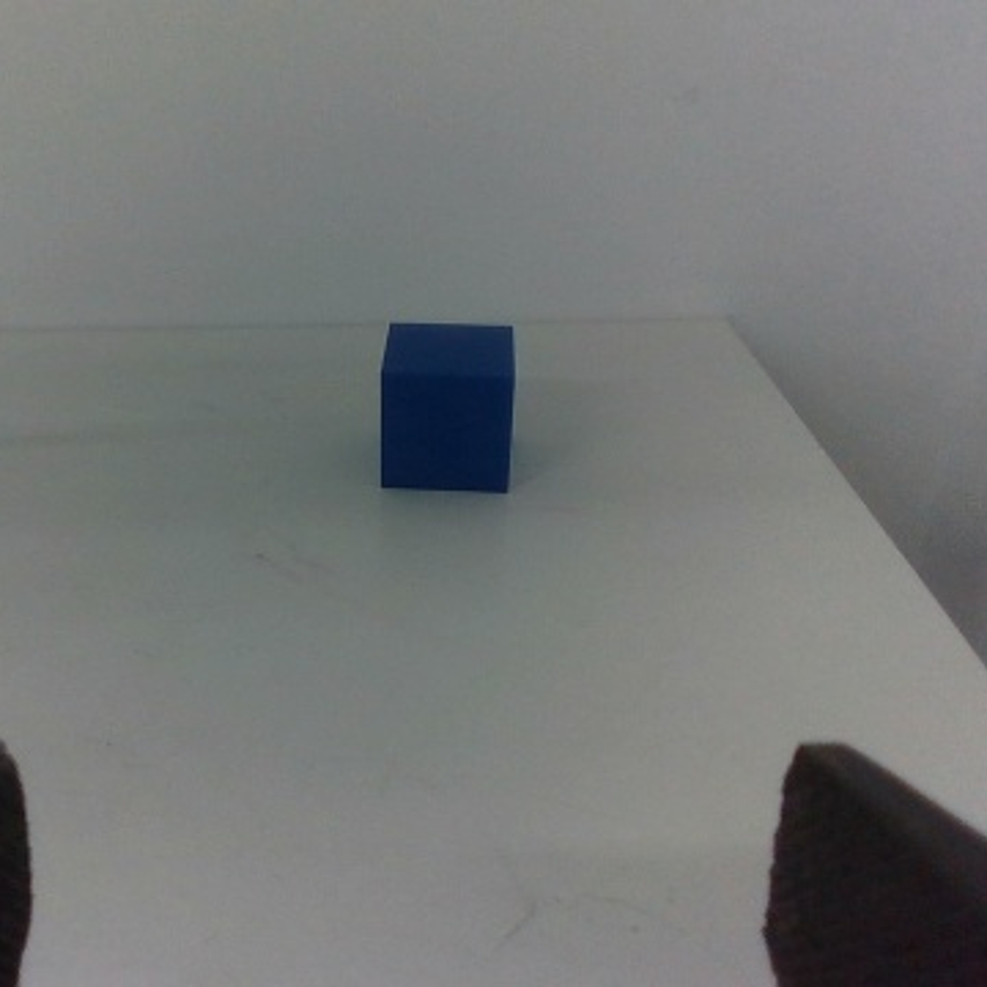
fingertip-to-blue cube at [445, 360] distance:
14 inches.
